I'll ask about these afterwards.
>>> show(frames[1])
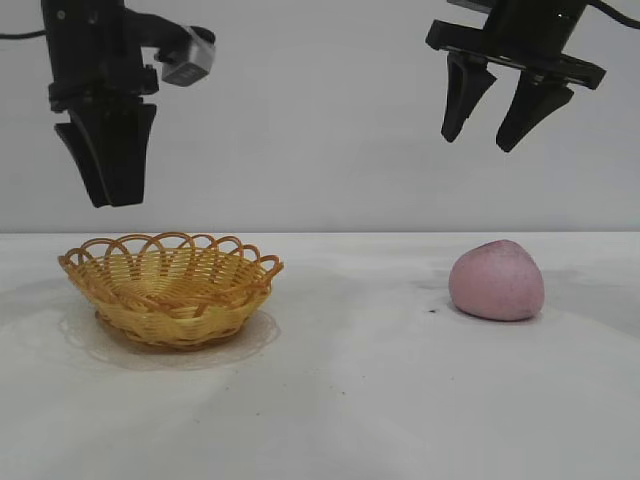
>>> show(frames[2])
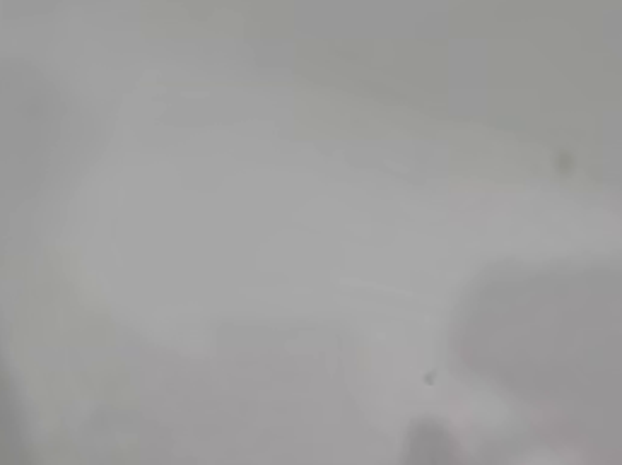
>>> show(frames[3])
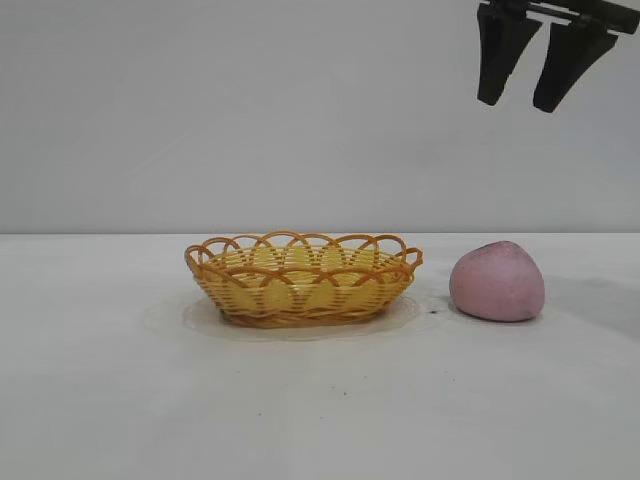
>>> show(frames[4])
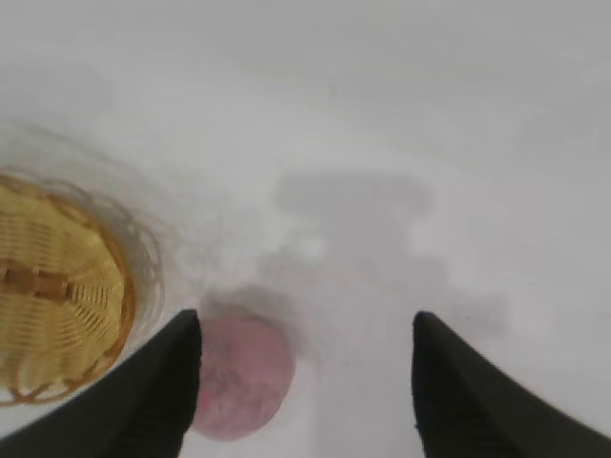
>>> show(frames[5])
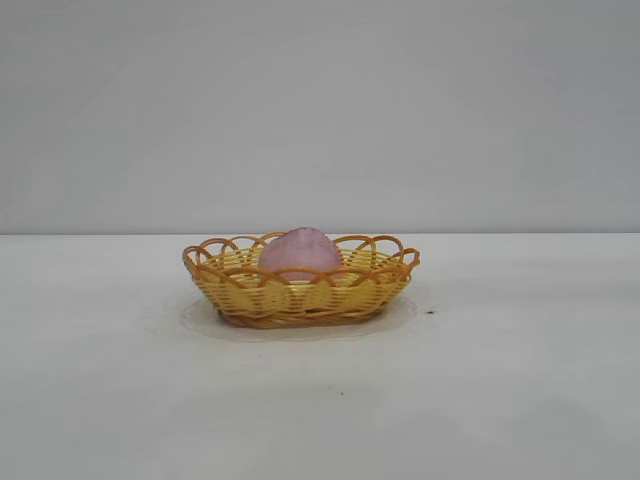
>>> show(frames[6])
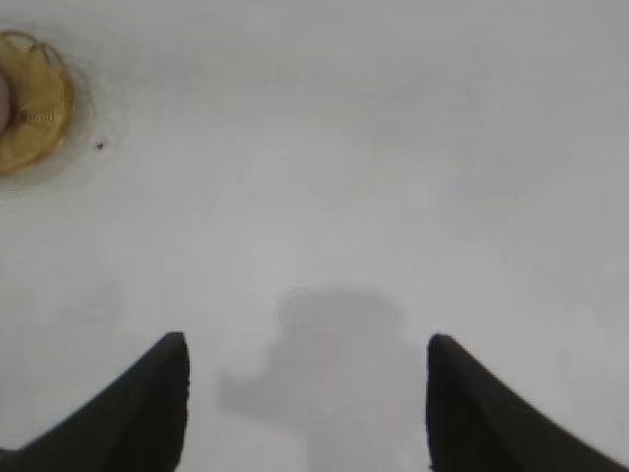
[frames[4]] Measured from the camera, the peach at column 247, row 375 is 229 mm away.
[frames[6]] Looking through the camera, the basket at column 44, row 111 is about 430 mm away.
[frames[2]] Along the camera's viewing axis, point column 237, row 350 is 257 mm out.
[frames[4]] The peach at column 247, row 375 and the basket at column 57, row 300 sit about 120 mm from each other.
